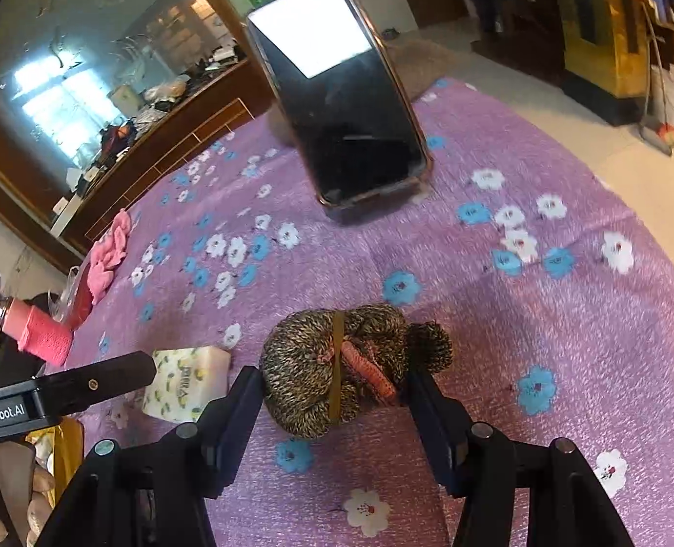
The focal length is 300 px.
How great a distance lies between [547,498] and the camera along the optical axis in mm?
41

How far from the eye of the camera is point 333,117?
171 mm

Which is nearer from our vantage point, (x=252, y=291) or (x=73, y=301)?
(x=252, y=291)

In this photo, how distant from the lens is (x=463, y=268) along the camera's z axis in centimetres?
16.2

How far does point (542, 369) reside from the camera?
0.371 ft

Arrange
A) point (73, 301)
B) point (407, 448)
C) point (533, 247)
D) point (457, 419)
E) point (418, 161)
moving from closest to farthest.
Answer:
point (457, 419), point (407, 448), point (533, 247), point (418, 161), point (73, 301)

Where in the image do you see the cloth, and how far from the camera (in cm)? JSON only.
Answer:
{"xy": [567, 315], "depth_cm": 11.9}

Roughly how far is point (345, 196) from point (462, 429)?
0.155m

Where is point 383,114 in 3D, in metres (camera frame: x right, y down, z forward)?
(0.029, -0.099, 0.167)

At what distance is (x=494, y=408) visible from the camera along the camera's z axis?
115 mm

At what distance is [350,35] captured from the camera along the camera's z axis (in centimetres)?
14.9

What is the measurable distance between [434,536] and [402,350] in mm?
91

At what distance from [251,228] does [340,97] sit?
15.3cm

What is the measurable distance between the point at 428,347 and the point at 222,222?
10.50 inches

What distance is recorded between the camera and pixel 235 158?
1.337ft

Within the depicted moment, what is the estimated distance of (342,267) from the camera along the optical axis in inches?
7.92

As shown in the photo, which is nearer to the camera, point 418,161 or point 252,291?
point 418,161

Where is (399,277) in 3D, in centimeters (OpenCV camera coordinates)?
(3.7, 0.2, 17.7)
